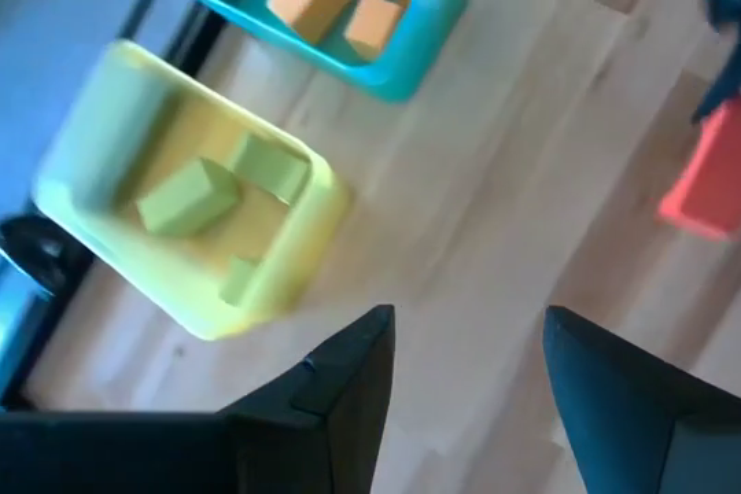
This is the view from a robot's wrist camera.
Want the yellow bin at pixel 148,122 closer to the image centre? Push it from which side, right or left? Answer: left
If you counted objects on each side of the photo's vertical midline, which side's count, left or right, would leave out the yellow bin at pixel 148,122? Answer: right
